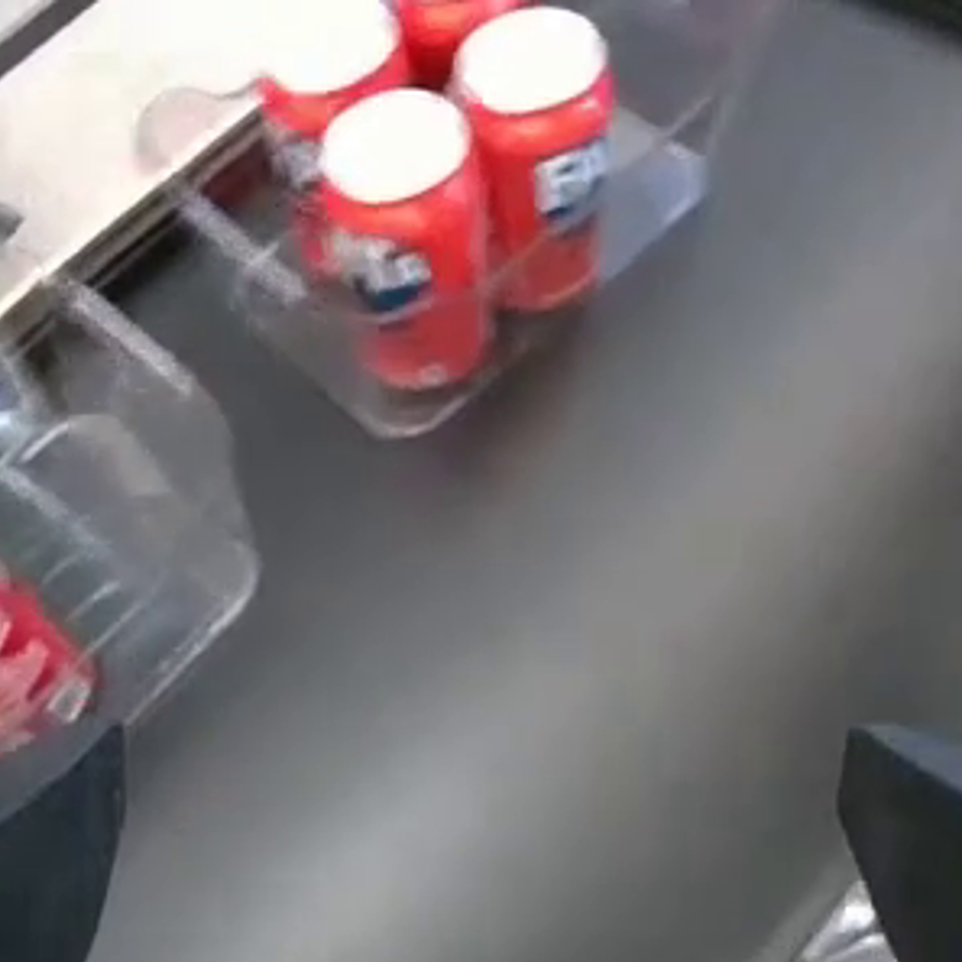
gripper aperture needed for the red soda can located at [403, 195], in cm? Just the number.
6.0
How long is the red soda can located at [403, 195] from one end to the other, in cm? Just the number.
12.5
